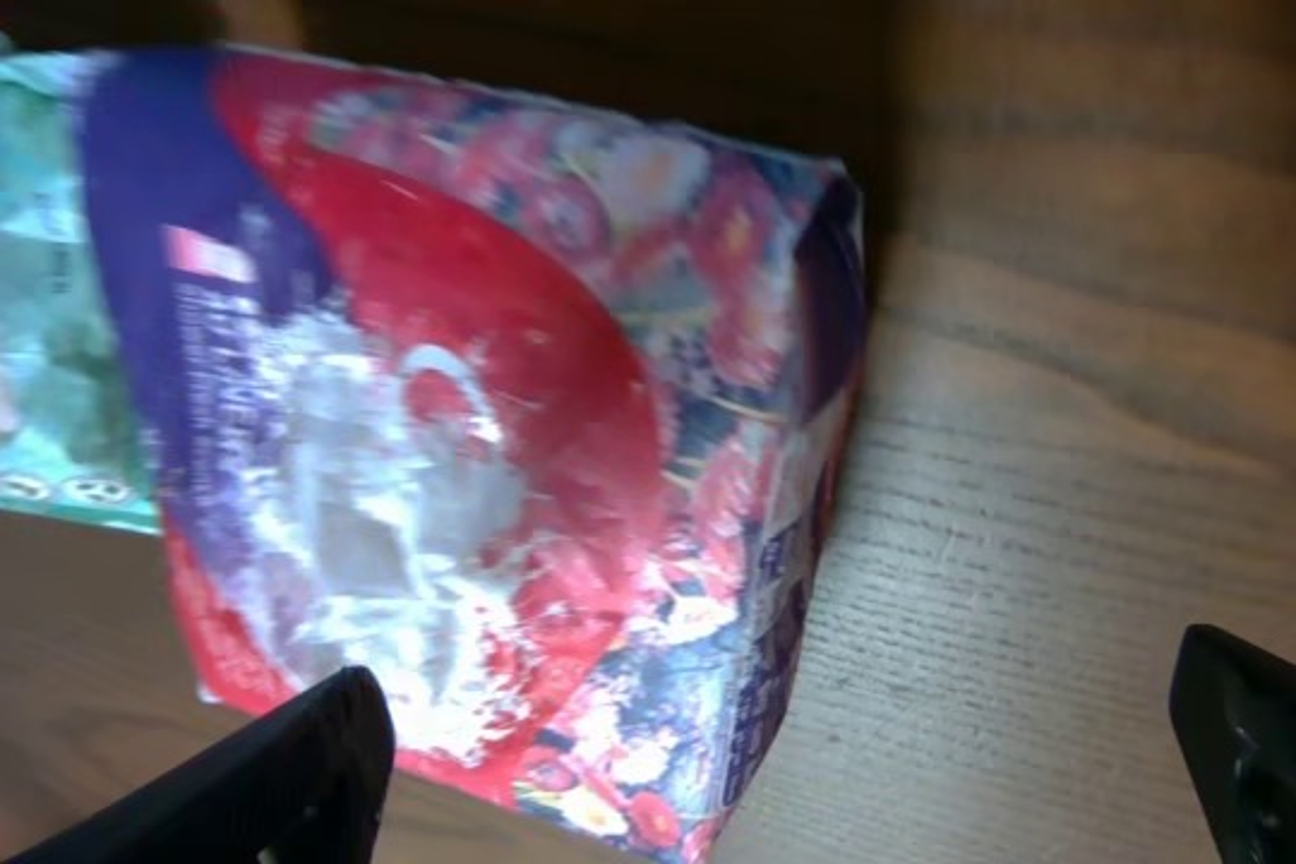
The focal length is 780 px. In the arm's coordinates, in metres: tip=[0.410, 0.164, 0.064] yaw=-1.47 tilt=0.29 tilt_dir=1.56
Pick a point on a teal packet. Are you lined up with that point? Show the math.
Teal packet: at (73, 476)
Going straight down, the gripper lands at: (815, 571)
Offset right in the picture ~ -0.176 m
Offset up in the picture ~ -0.011 m (measured parallel to the ground, though from here the point appears above the landing spot)
Picture right, in the arm's axes = (cos(yaw), sin(yaw)) = (cos(-1.47), sin(-1.47)) = (0.101, -0.995)
Picture up, in the arm's axes = (-sin(yaw), cos(yaw)) = (0.995, 0.101)
Move = offset right * picture right + offset up * picture up = -0.176 * (0.101, -0.995) + (-0.011) * (0.995, 0.101) = (-0.029, 0.174) m
Goal = tip + move = (0.410, 0.164) + (-0.029, 0.174) = (0.381, 0.338) m
Length of the move = sqrt((-0.029)**2 + 0.174**2) = 0.176 m
Lined up (within 0.02 m)? 0.176 >= 0.02, so no
